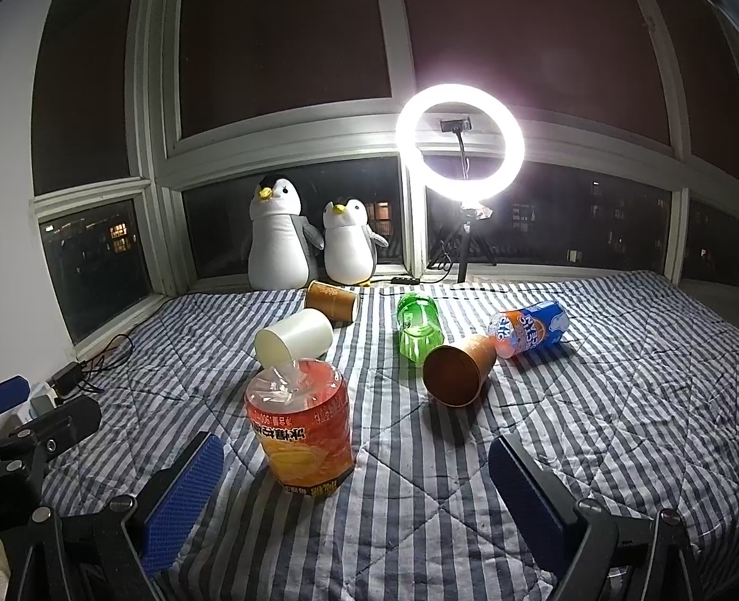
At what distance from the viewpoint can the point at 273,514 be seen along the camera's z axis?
0.740 ft

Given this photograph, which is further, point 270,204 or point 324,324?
point 270,204

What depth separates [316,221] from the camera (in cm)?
82.8

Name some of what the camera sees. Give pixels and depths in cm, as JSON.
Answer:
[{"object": "blue-orange bottle", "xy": [529, 329], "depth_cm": 41.8}, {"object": "green bottle", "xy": [420, 326], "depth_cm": 42.8}, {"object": "brown cup", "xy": [457, 368], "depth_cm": 36.5}, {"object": "white cup", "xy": [296, 338], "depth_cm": 41.7}, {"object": "orange bottle", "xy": [303, 425], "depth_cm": 22.0}]

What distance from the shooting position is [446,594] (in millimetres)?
156

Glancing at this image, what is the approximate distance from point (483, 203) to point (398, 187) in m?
0.223

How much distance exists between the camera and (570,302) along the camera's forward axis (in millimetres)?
603

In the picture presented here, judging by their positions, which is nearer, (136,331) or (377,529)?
(377,529)

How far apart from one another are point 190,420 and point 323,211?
1.869 feet

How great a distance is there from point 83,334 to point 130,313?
164 millimetres

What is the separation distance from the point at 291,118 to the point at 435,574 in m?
0.875

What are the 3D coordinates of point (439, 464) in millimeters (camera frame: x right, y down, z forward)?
(66, 149, 272)

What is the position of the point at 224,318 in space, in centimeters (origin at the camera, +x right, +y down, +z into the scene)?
(-30.1, 3.2, 64.1)

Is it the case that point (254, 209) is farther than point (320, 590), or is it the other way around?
point (254, 209)

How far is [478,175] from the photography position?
69.7 centimetres

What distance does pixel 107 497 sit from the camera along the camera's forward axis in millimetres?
217

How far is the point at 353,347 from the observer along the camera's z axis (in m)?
0.500

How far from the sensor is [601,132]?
2.112 feet
